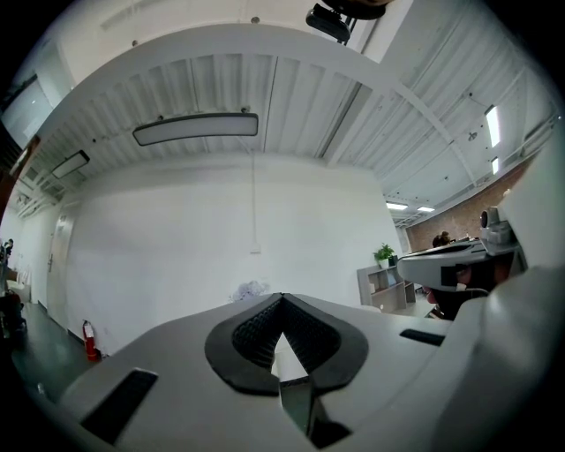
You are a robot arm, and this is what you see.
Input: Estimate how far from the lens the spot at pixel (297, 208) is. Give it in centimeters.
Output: 141.4 cm
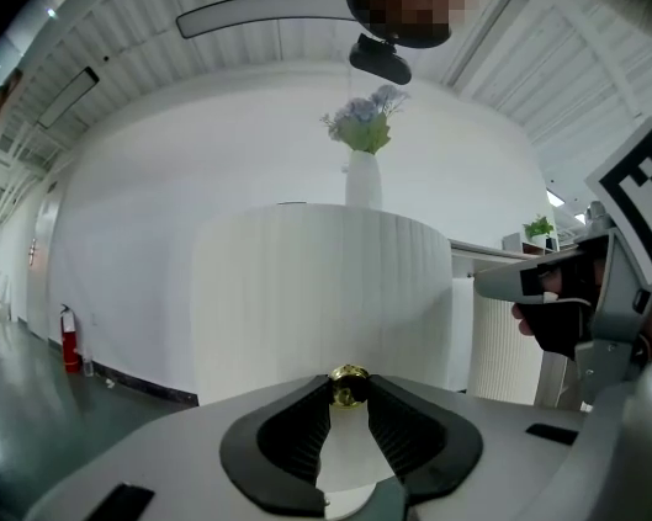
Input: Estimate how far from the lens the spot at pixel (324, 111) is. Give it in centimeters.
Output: 108.2 cm
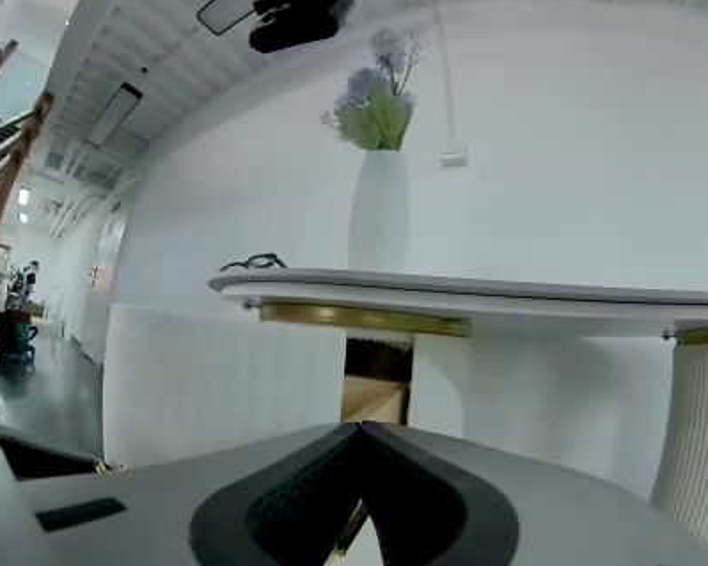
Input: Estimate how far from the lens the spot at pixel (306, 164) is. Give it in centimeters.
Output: 122.5 cm
